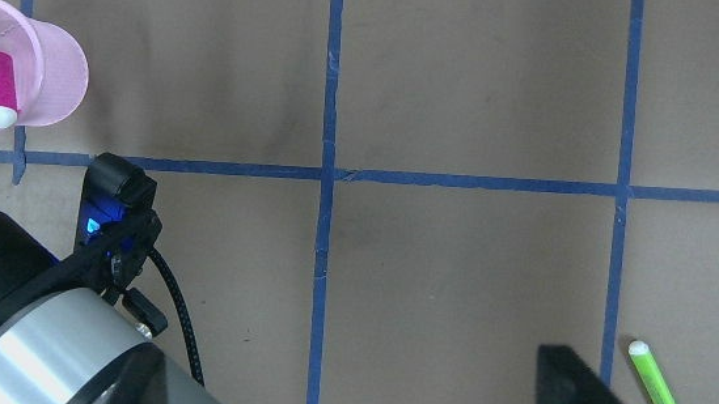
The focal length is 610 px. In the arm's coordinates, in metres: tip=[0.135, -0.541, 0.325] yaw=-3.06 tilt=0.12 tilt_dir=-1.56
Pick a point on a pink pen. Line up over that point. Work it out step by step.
Pink pen: at (1, 85)
Where the gripper would land: (316, 221)
Error right in the image ≈ -0.205 m
Error up in the image ≈ 0.103 m
Image right, in the arm's axes = (cos(yaw), sin(yaw)) = (cos(-3.06), sin(-3.06)) = (-0.997, -0.082)
Image up, in the arm's axes = (-sin(yaw), cos(yaw)) = (0.082, -0.997)
Move = error right × image right + error up × image up = -0.205 × (-0.997, -0.082) + 0.103 × (0.082, -0.997) = (0.213, -0.086) m
Goal = tip + move = (0.135, -0.541) + (0.213, -0.086) = (0.348, -0.627) m
Length of the move = √(0.213² + (-0.086)²) = 0.230 m
Lined up to begin with (within 0.02 m)? 0.230 ≥ 0.02, so no
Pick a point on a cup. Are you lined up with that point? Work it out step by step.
Cup: at (50, 77)
Where the gripper would land: (316, 221)
Error right in the image ≈ -0.177 m
Error up in the image ≈ 0.109 m
Image right, in the arm's axes = (cos(yaw), sin(yaw)) = (cos(-3.06), sin(-3.06)) = (-0.997, -0.082)
Image up, in the arm's axes = (-sin(yaw), cos(yaw)) = (0.082, -0.997)
Move = error right × image right + error up × image up = -0.177 × (-0.997, -0.082) + 0.109 × (0.082, -0.997) = (0.185, -0.094) m
Goal = tip + move = (0.135, -0.541) + (0.185, -0.094) = (0.320, -0.635) m
Length of the move = √(0.185² + (-0.094)²) = 0.208 m
Lined up (within 0.02 m)? 0.208 ≥ 0.02, so no
